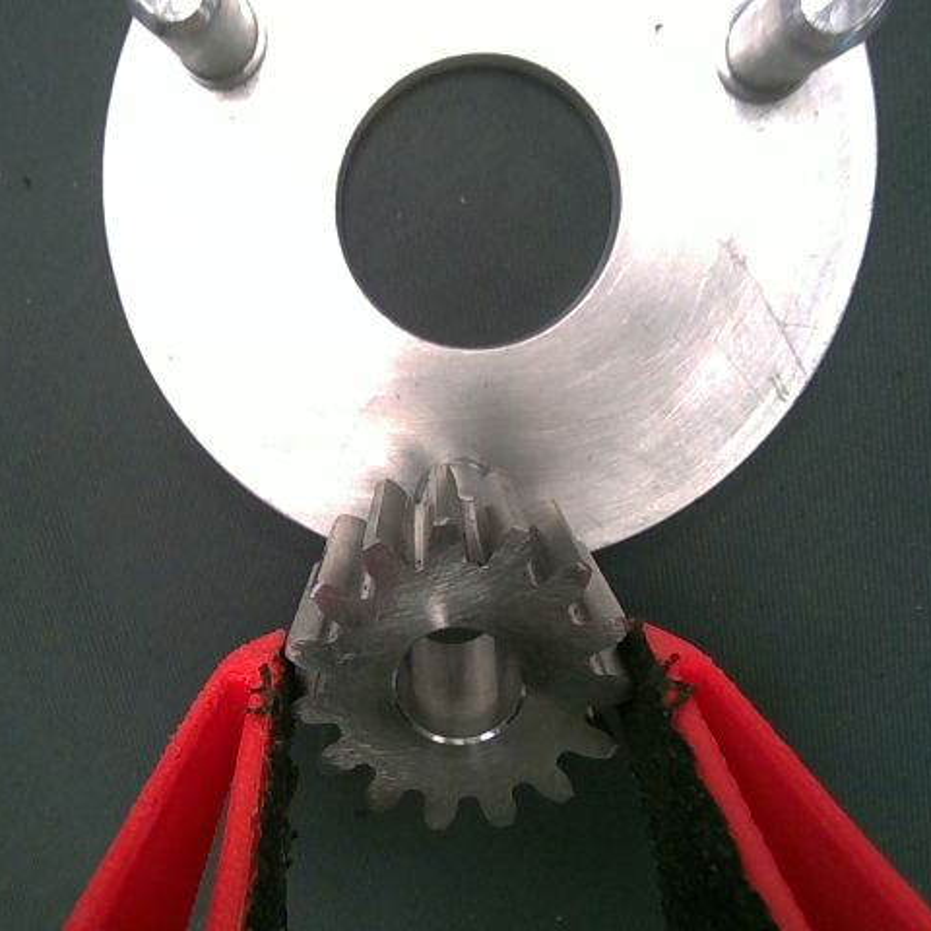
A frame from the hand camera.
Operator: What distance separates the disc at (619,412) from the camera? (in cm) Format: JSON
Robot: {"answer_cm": 13.8}
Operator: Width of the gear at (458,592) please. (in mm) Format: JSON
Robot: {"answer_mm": 38}
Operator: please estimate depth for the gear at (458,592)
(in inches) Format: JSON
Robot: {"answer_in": 3.3}
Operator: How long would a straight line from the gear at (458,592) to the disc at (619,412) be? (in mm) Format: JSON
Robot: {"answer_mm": 69}
